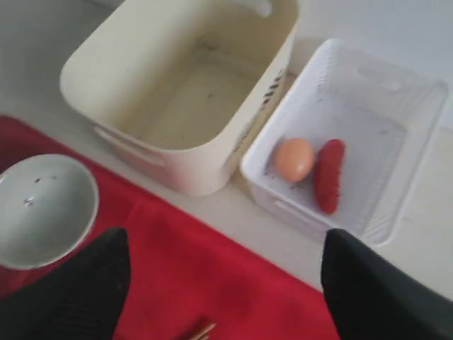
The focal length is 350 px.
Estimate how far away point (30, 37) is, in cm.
55.9
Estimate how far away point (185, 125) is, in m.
0.467
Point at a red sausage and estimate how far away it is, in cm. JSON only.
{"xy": [330, 176], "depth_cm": 39.5}
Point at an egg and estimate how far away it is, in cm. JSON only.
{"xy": [294, 159], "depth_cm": 39.6}
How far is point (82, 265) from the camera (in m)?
0.089
